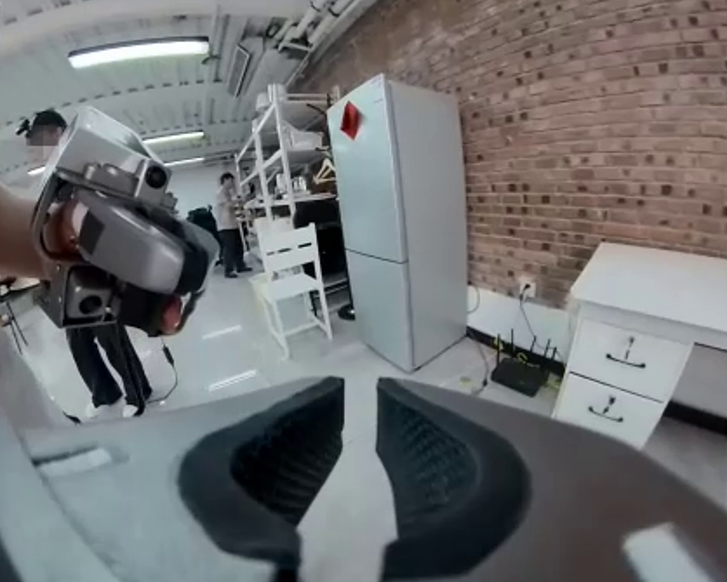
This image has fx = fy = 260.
Point (371, 237) is how far from point (141, 193) in metres? Answer in a sentence.
Answer:
The real-world distance between point (141, 193) and point (371, 237) is approximately 1.27 metres.
Which is the far one, point (171, 108) or point (193, 80)? Answer in a sentence.
Answer:
For point (171, 108) versus point (193, 80), the deeper object is point (171, 108).
what is distance between point (171, 108) and point (416, 310)
I need it in metres. Answer in a sentence.
Answer:
Point (171, 108) and point (416, 310) are 5.09 metres apart.
